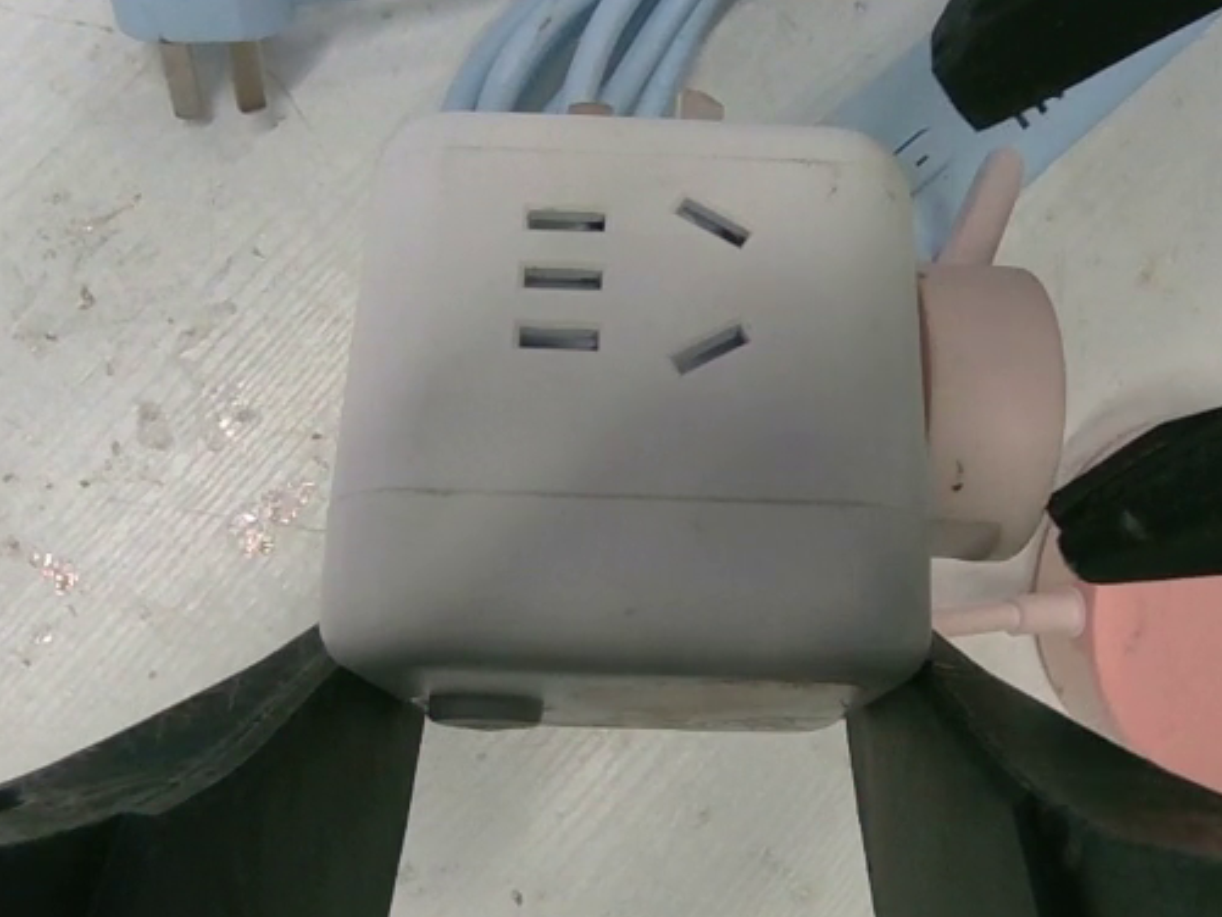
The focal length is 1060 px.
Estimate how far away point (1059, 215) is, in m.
0.291
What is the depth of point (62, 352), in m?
0.236
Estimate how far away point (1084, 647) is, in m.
0.274
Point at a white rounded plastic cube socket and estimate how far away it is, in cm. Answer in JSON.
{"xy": [630, 506], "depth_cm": 9.4}
